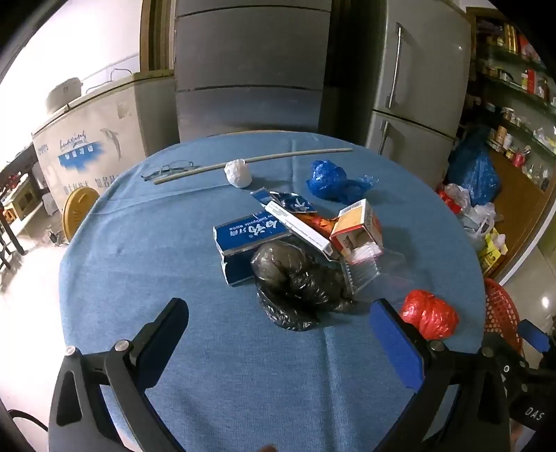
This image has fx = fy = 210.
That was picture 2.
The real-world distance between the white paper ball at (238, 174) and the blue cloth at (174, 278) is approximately 216 mm.
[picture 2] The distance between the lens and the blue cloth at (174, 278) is 243 mm.
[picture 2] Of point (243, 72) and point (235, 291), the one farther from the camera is point (243, 72).
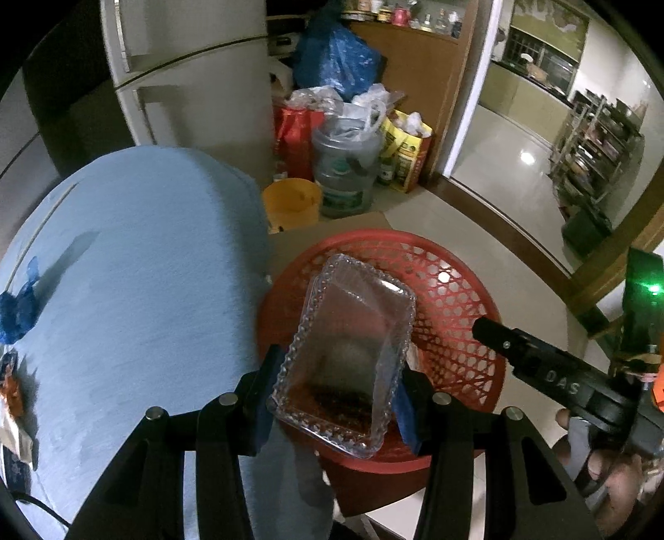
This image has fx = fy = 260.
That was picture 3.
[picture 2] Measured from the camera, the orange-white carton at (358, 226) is 233 mm away.
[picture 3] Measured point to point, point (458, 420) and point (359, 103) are 1172 mm apart.
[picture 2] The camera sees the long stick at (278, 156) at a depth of 510 mm.
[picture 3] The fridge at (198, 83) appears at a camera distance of 500 mm.
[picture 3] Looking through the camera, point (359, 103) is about 898 mm away.
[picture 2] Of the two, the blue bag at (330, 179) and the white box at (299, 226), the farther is the blue bag.
